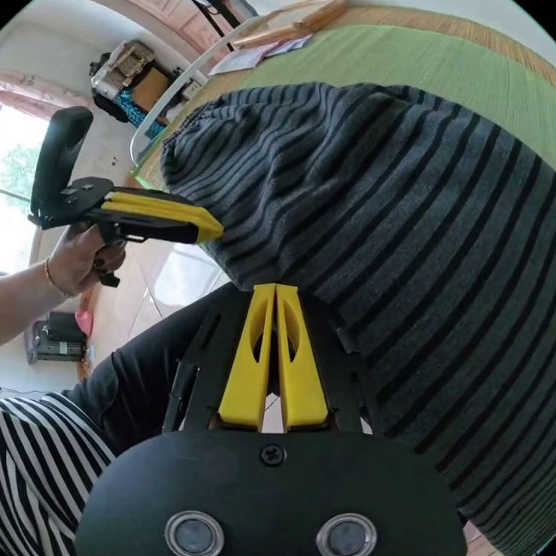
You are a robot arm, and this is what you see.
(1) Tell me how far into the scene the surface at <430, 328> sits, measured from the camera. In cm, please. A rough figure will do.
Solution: It's 21 centimeters away.
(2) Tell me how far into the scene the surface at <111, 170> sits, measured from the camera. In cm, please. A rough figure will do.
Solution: It's 293 centimeters away.
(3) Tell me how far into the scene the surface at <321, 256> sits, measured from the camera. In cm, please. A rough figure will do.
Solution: It's 30 centimeters away.
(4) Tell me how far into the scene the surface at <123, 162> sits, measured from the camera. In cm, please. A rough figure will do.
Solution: It's 298 centimeters away.
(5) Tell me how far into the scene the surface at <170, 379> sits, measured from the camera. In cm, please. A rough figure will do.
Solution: It's 35 centimeters away.
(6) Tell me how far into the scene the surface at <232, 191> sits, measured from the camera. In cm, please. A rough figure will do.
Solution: It's 41 centimeters away.
